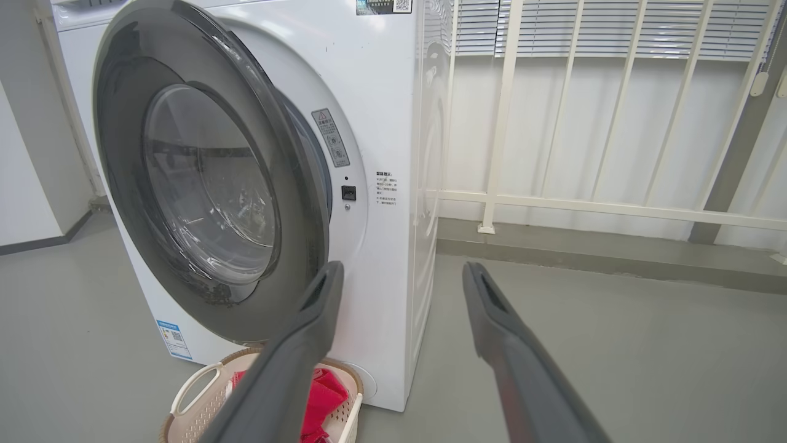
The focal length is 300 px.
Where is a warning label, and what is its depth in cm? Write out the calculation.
Location: (323, 120)
Opposite edges: (319, 109), (344, 166)
Apparent size = √((344 − 319)² + (166 − 109)²) = 62 px
True size ≈ 8.4 cm
Depth = focal length × true size / apparent size = 300 × 8.4 / 62 = 40.6 cm
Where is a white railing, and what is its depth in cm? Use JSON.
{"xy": [490, 197], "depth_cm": 122.1}
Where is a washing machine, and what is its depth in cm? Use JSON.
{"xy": [261, 105], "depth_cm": 29.9}
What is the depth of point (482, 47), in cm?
108.3
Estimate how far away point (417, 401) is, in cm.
61.8
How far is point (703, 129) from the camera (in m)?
1.088
